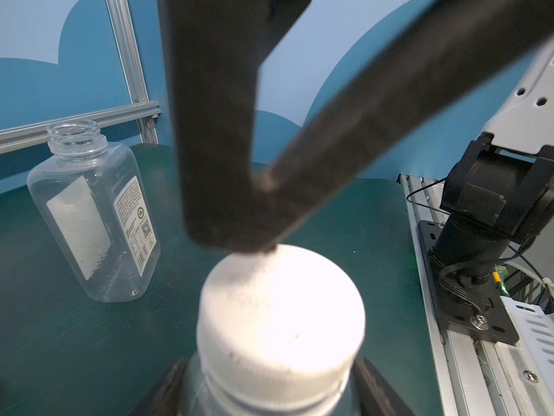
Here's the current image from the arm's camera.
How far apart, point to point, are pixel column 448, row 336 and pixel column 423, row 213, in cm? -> 22.6 centimeters.
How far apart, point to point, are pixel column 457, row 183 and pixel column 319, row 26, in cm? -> 38.9 centimeters.
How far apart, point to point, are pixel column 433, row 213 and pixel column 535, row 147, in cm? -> 21.0 centimeters.
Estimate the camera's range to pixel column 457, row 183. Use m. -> 0.252 meters.
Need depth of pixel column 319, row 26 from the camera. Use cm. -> 48.1 centimeters.
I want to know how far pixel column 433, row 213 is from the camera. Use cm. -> 41.1 centimeters.
